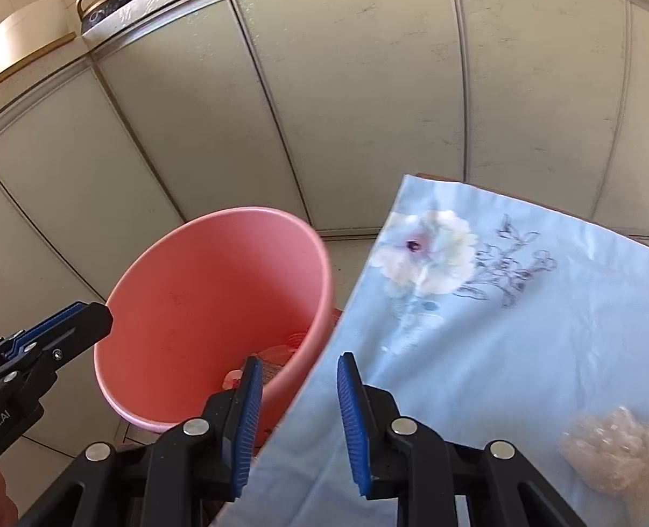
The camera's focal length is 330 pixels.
real distance point <313, 211> to point <458, 133>: 41.2 cm.
point <155, 261>/point <542, 256> farther from lens: Point <155, 261>.
point <388, 169> distance from viewpoint: 71.7 cm.
